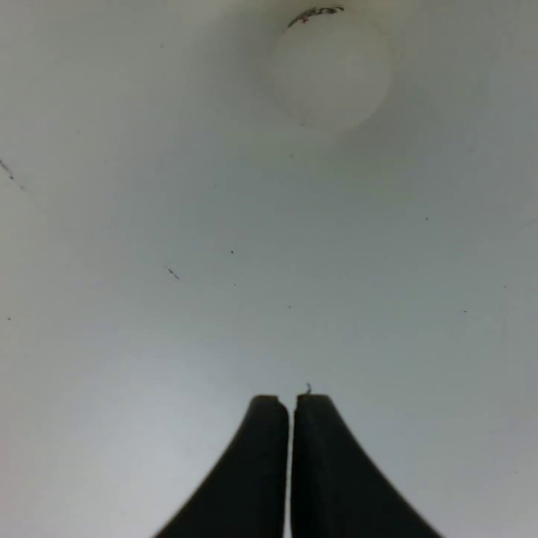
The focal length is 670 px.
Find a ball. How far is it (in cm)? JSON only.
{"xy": [332, 54], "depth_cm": 21.0}
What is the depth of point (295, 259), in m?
0.25
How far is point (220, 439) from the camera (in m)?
0.25
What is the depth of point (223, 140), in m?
0.24
